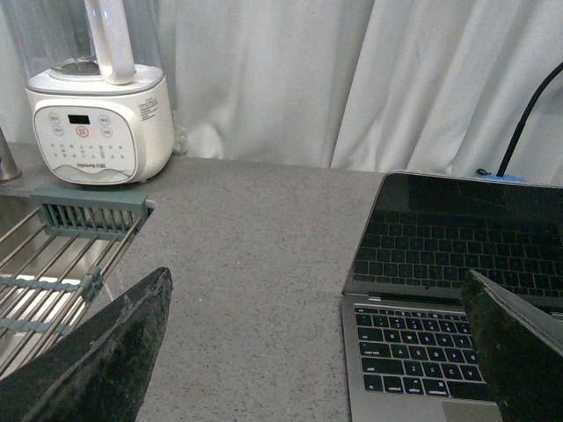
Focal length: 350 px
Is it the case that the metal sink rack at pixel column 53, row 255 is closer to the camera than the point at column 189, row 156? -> Yes
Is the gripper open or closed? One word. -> Open
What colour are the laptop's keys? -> The laptop's keys are black.
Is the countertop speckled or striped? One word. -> Speckled
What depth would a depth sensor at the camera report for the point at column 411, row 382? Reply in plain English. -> It's 33.6 cm away.
